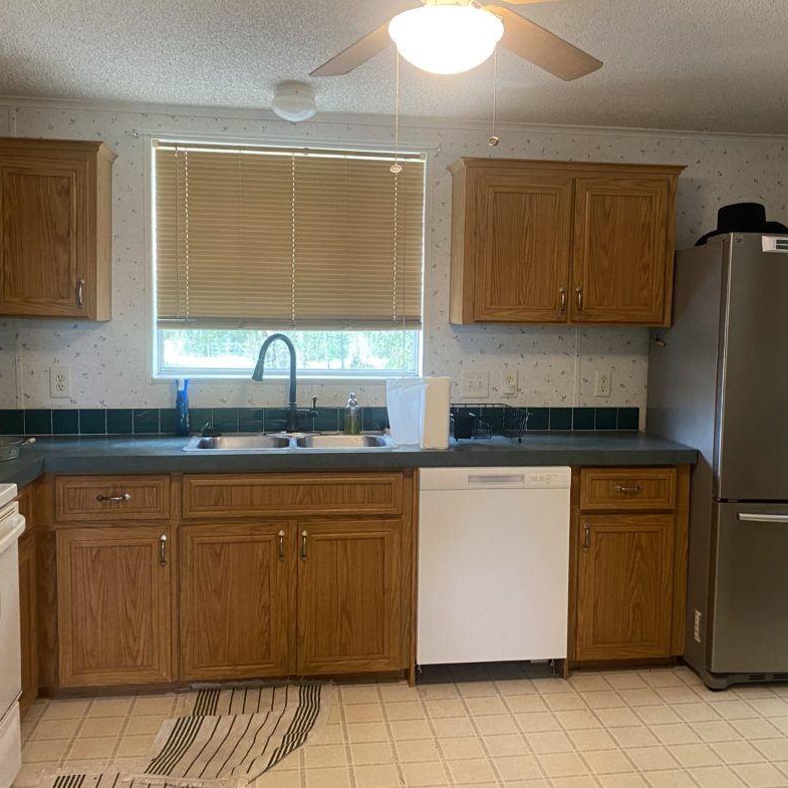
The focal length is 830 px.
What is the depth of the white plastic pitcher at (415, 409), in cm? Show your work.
Edges: (418, 376), (419, 448)
True span ≈ 28.0 cm
Apparent span = √((419 − 418)² + (448 − 376)²) = 72 px
Depth = focal length × true span ÷ apparent span = 830 × 28.0 ÷ 72 = 322.8 cm
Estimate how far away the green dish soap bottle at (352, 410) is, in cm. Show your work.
Edges: (352, 392), (352, 434)
True span ≈ 18.5 cm
Apparent span = 434 − 392 = 42 px
Depth = focal length × true span ÷ apparent span = 830 × 18.5 ÷ 42 = 365.6 cm
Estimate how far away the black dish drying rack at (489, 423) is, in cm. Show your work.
Edges: (450, 419), (528, 422)
True span ≈ 33.6 cm
Apparent span = √((528 − 450)² + (422 − 419)²) = 78 px
Depth = focal length × true span ÷ apparent span = 830 × 33.6 ÷ 78 = 357.5 cm
